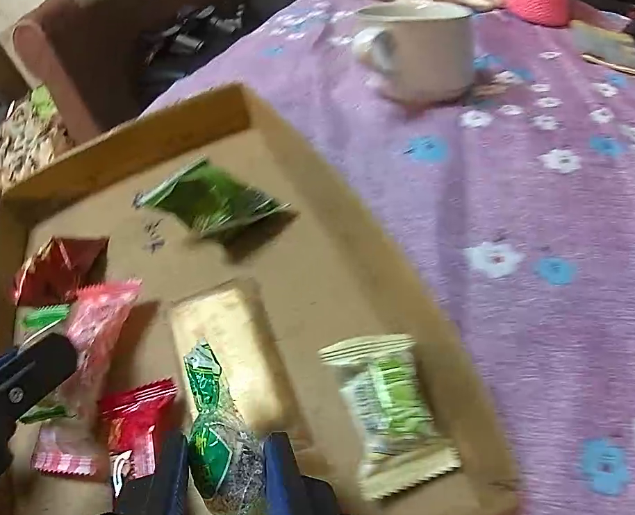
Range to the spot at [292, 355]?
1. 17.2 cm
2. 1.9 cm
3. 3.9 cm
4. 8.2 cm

1.

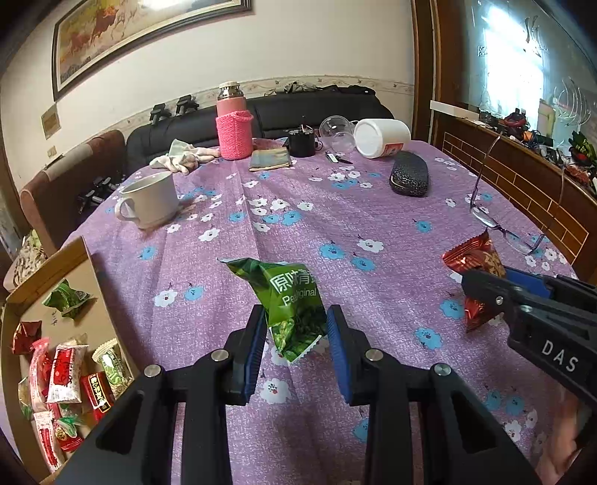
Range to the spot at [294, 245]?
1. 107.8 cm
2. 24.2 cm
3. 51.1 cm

2.

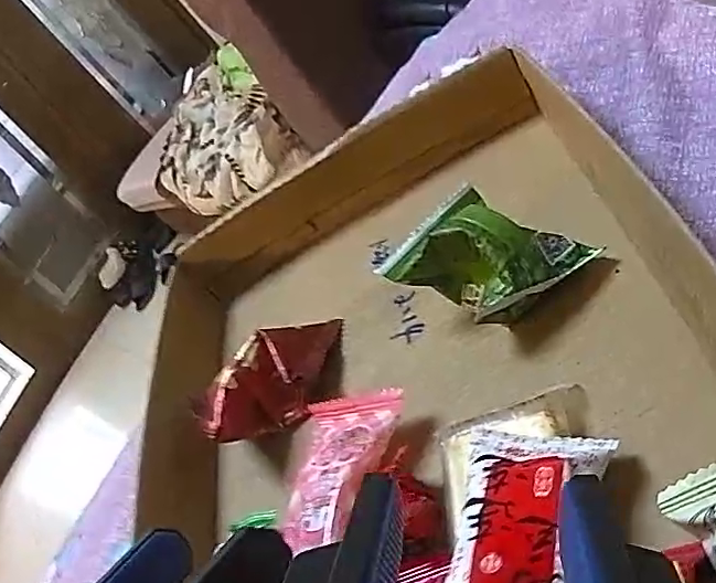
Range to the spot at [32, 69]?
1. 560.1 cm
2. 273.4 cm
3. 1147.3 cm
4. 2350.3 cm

2.

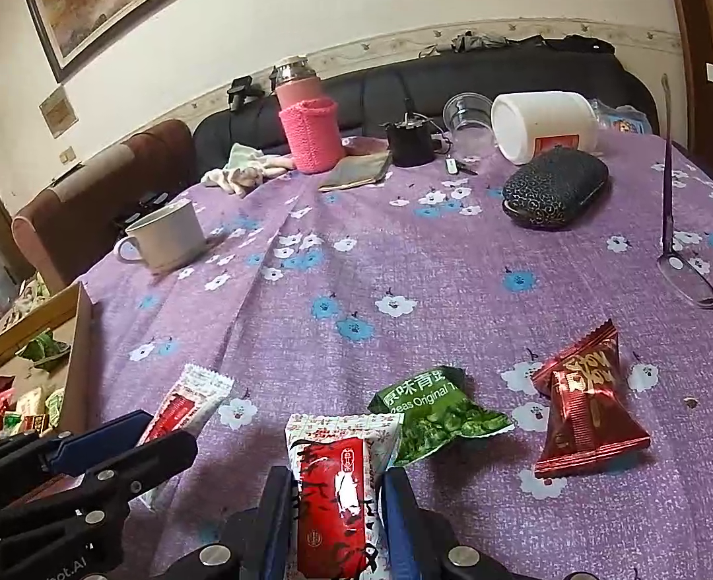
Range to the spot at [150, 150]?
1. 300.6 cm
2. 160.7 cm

2.

